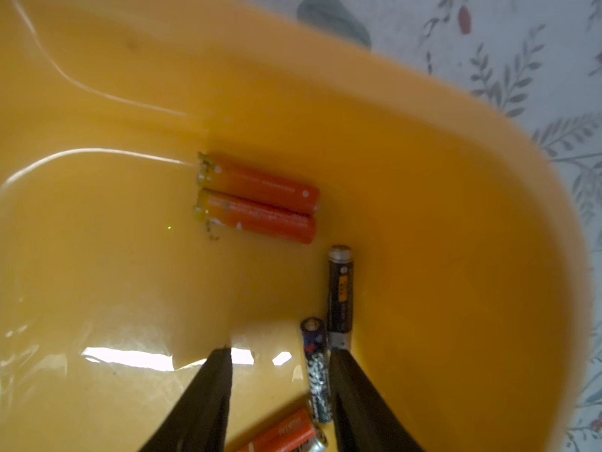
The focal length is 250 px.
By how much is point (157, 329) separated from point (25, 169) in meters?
0.066

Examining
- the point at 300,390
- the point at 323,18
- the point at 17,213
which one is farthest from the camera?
the point at 300,390

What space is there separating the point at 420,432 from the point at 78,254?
0.424ft

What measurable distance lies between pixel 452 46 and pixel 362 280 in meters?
0.100

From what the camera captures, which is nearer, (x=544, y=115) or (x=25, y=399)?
(x=25, y=399)

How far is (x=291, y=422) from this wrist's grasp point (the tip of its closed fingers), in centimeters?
3.8

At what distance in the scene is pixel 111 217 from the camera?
0.083 m

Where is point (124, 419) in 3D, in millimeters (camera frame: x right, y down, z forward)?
(-71, 73, 97)

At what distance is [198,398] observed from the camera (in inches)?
2.70

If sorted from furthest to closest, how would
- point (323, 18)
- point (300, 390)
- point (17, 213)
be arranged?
point (300, 390)
point (323, 18)
point (17, 213)

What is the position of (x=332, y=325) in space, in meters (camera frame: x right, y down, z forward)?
(0.012, 0.038, 0.108)

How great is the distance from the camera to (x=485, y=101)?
0.398ft

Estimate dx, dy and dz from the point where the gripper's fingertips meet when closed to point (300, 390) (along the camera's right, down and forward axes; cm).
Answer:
(0.7, 2.2, 2.3)

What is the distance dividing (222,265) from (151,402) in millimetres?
60

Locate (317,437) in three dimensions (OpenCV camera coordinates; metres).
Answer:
(0.007, 0.089, 0.117)

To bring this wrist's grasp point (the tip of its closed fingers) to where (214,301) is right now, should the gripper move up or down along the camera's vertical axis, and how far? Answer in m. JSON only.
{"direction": "up", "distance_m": 0.021}

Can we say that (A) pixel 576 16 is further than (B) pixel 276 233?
Yes

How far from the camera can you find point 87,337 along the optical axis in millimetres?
87

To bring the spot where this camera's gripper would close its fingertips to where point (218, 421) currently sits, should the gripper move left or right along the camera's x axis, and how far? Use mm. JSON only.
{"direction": "left", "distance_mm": 21}

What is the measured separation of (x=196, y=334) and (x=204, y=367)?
22mm

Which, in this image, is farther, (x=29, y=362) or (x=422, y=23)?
(x=422, y=23)

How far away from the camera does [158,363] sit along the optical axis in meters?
0.097

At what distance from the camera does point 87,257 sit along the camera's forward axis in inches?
3.26

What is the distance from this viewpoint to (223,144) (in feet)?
0.289

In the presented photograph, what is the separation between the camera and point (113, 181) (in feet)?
0.267

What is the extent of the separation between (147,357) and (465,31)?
181mm

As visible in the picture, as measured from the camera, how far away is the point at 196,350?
0.330ft
